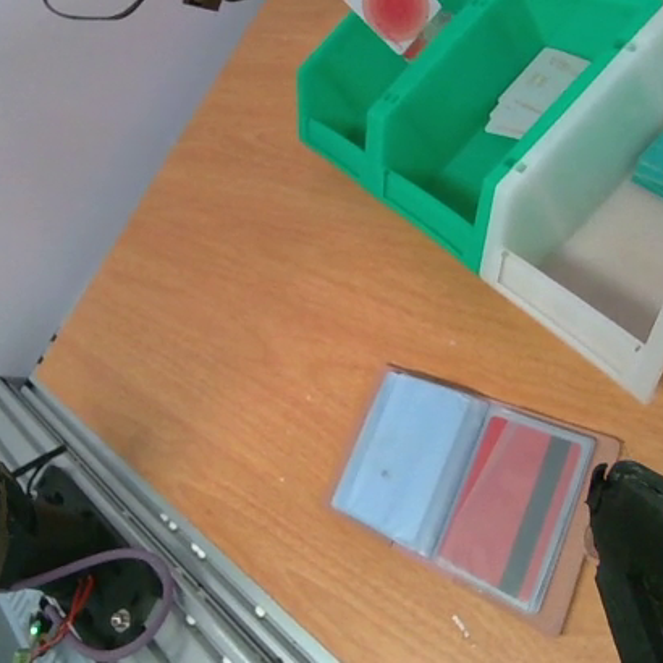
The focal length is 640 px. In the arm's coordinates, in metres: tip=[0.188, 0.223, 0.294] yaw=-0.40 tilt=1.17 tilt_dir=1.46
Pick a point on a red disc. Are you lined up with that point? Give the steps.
Red disc: at (395, 0)
Going straight down, the gripper lands at: (655, 650)
Offset right in the image ≈ -0.032 m
Offset up in the image ≈ 0.407 m
Image right, in the arm's axes = (cos(yaw), sin(yaw)) = (cos(-0.40), sin(-0.40)) = (0.921, -0.389)
Image up, in the arm's axes = (-sin(yaw), cos(yaw)) = (0.389, 0.921)
Move = offset right × image right + offset up × image up = -0.032 × (0.921, -0.389) + 0.407 × (0.389, 0.921) = (0.129, 0.387) m
Target = tip + move = (0.188, 0.223) + (0.129, 0.387) = (0.317, 0.610) m
Distance to move = √(0.129² + 0.387²) = 0.408 m
Lined up (within 0.02 m)? 0.408 ≥ 0.02, so no
